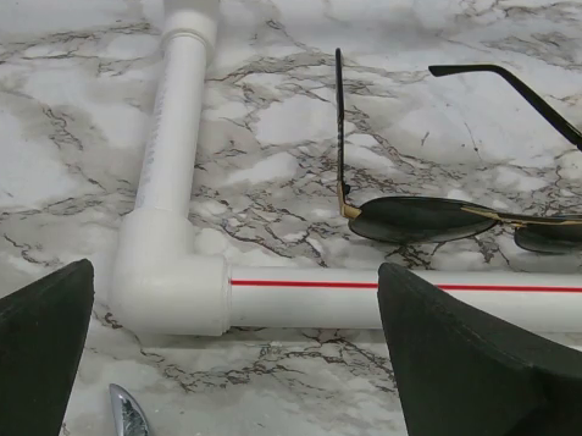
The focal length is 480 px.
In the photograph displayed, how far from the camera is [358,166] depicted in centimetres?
26.9

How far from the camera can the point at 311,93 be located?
0.299m

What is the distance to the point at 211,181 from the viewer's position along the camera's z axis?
0.253 meters

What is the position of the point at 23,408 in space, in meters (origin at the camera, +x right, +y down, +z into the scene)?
(-0.059, 0.042, 0.101)

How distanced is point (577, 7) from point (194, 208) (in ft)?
1.125

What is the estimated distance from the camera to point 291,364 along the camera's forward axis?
8.02 inches

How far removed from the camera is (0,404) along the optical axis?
0.301ft

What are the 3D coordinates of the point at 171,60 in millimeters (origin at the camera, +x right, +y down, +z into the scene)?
(-67, -89, 264)

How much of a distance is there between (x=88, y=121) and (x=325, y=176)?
0.140m

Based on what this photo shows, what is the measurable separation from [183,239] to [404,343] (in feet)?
0.350

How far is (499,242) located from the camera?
250mm

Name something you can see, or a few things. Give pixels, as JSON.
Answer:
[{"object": "dark wire-frame sunglasses", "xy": [448, 219]}]

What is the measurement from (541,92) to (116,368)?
0.303 meters

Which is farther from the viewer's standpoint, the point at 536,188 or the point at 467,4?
the point at 467,4

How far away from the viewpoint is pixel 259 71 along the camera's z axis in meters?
0.306

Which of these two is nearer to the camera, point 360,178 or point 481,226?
point 481,226

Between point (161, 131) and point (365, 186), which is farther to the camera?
point (365, 186)

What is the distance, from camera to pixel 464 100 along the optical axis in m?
0.309
